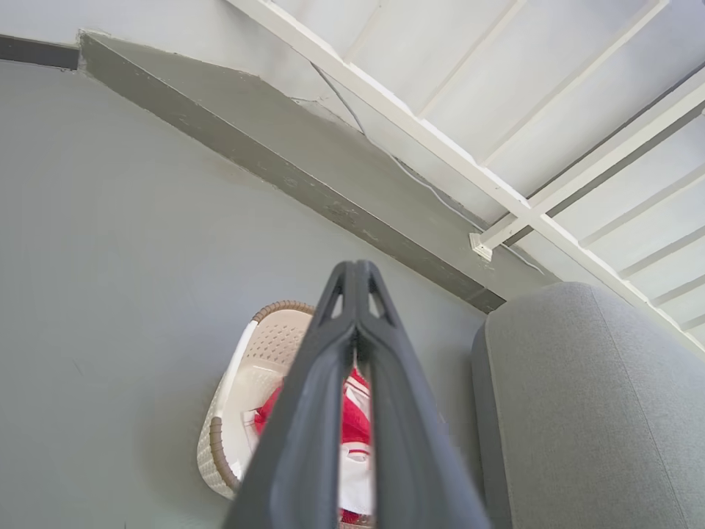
Query: the depth at point (631, 181)?
(a) 225.1 cm
(b) 47.8 cm
(c) 103.7 cm
(d) 22.0 cm
Result: (c)
Query: Point (616, 355) or point (291, 55): which one is nearer the camera?
(a) point (616, 355)
(b) point (291, 55)
Result: (a)
Query: Estimate how far from the lens point (698, 504) is.
(a) 20.0 cm
(b) 41.0 cm
Result: (b)
Query: Checking: how far is point (29, 123) from my camera right now?
(a) 22.4 cm
(b) 14.5 cm
(c) 34.6 cm
(d) 53.5 cm
Result: (d)
Query: depth from camera for point (446, 267)
(a) 361.2 cm
(b) 181.2 cm
(c) 45.6 cm
(d) 90.9 cm
Result: (d)
Query: How far is point (616, 355) away from point (29, 123)?
(a) 45.3 cm
(b) 99.4 cm
(c) 218.0 cm
(d) 477.9 cm
Result: (b)
